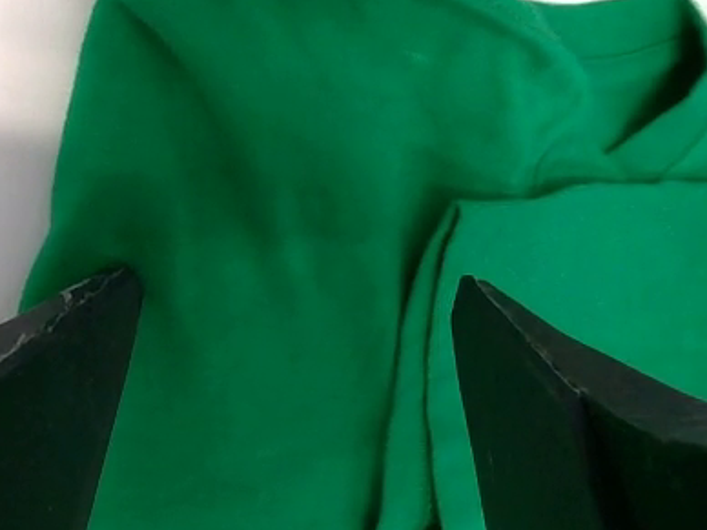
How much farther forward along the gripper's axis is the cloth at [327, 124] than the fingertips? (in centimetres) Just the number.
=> 3.9
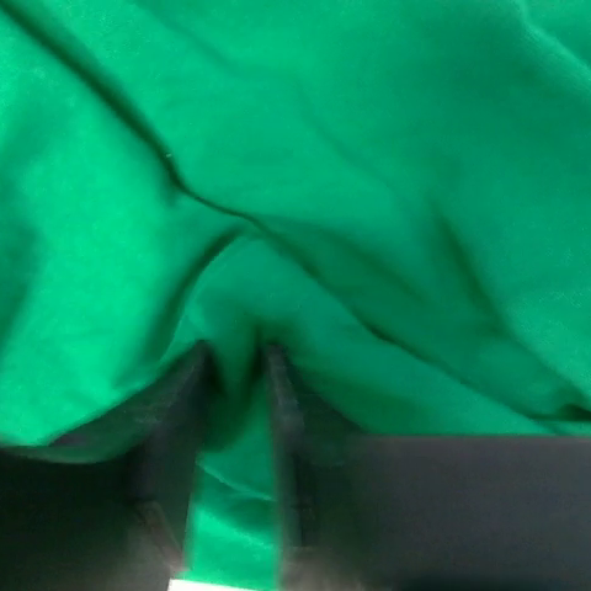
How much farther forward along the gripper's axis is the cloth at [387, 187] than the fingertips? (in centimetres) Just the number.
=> 2.1
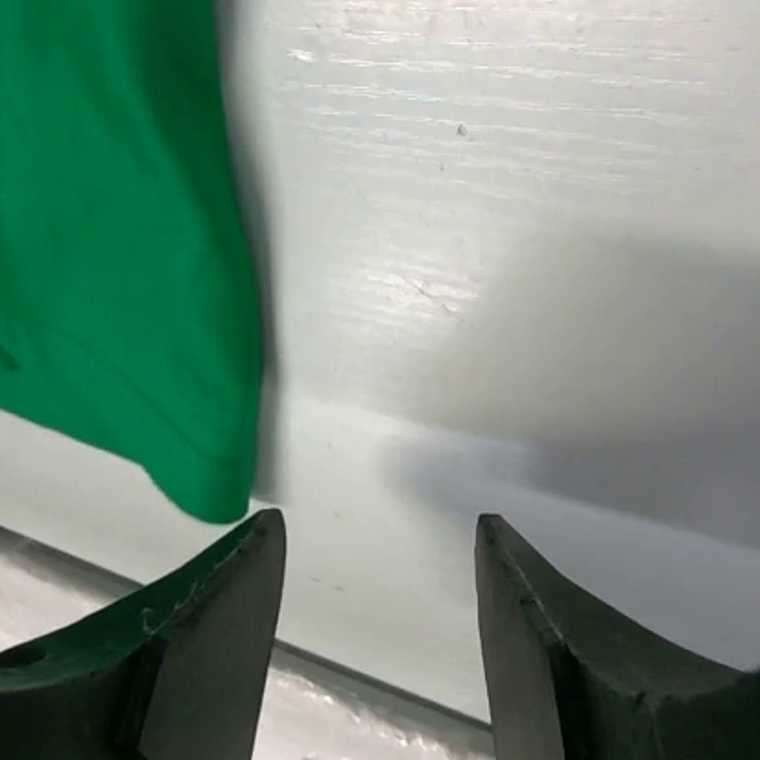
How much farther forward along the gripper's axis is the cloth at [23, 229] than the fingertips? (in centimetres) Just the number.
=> 6.8
